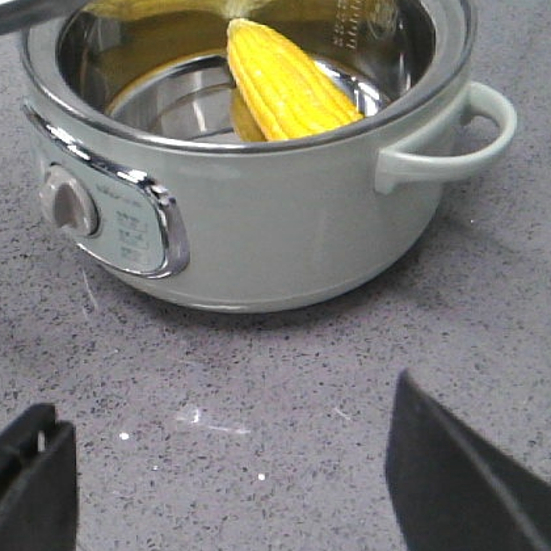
(1) The pot at pixel column 206, row 218: which way does the corn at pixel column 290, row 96 have to move to get there, right or left?
A. right
B. left
Solution: B. left
(2) For grasp planning: is the width of the metal knob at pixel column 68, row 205 more than 20 millimetres?
A. Yes
B. No
Solution: A. Yes
(3) Going by the photo, to move the pot at pixel column 206, row 218 to where the metal knob is, would you go right or left?
A. left
B. right
Solution: A. left
(4) What vertical direction in the picture is the corn from the metal knob, up or down?
A. down
B. up
Solution: B. up
